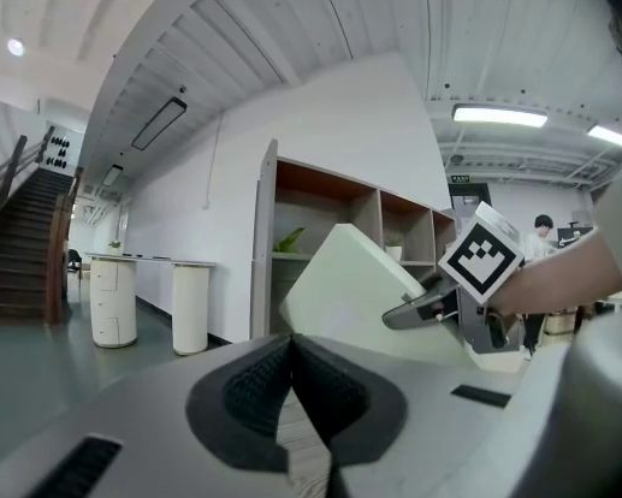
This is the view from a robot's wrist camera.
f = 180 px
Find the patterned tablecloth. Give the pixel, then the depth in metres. This photo doesn't show any patterned tablecloth.
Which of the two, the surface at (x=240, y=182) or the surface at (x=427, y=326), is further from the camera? the surface at (x=240, y=182)
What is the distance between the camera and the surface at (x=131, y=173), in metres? about 2.58 m
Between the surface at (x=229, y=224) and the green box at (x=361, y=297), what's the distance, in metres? about 1.44 m
